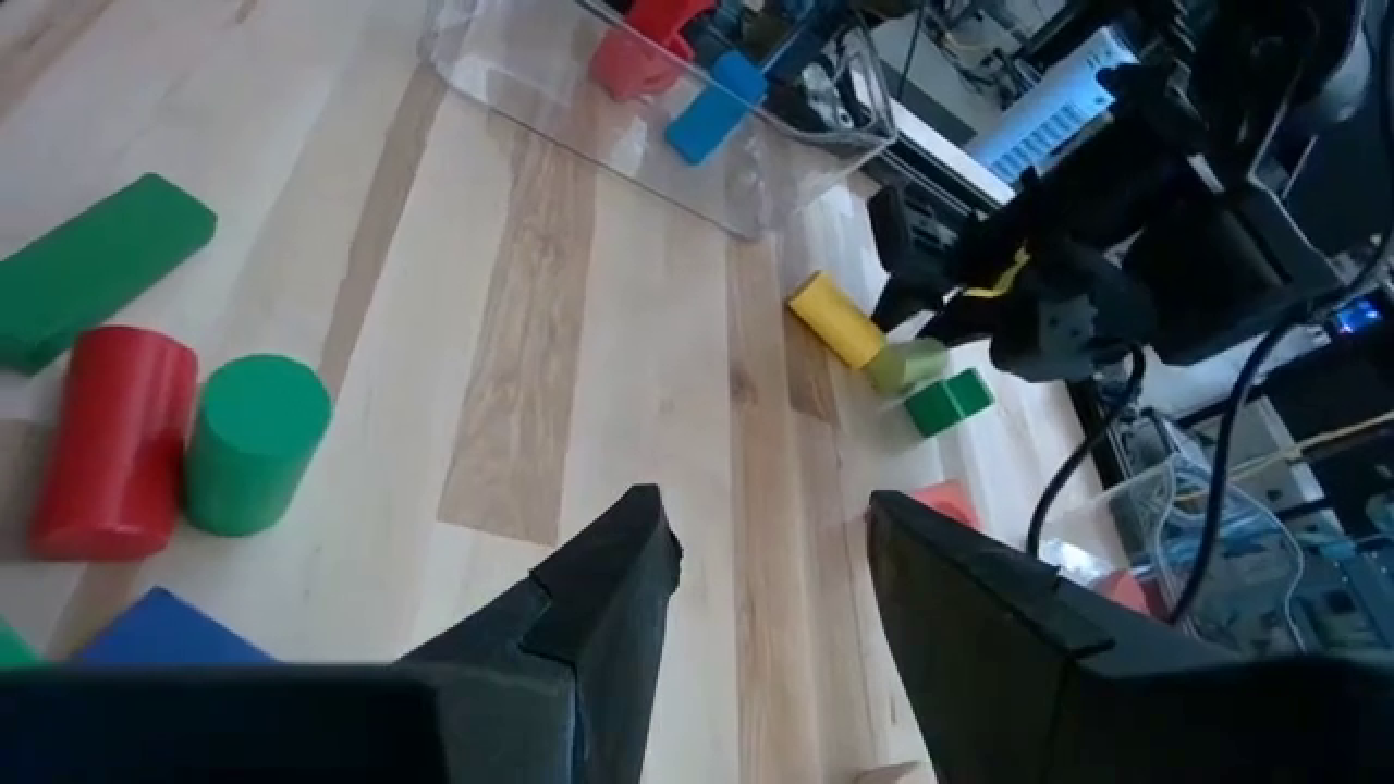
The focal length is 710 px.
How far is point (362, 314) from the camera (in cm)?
27.3
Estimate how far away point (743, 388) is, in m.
0.39
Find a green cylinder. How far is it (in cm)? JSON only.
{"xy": [264, 403], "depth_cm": 17.9}
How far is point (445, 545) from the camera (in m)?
0.25
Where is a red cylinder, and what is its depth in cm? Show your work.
Position in the image: (109, 497)
Edge pixels: (97, 559), (142, 330)
Size in pixels = sqrt((142 - 97)^2 + (559 - 330)^2) = 233 px
Actual size ≈ 6.2 cm
Depth = focal length * actual size / size in pixels = 710 * 6.2 / 233 = 18.9 cm
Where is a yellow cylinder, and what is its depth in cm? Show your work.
Position in the image: (820, 303)
Edge pixels: (801, 285), (872, 356)
Size in pixels = sqrt((872 - 801)^2 + (356 - 285)^2) = 100 px
Actual size ≈ 6.3 cm
Depth = focal length * actual size / size in pixels = 710 * 6.3 / 100 = 44.7 cm
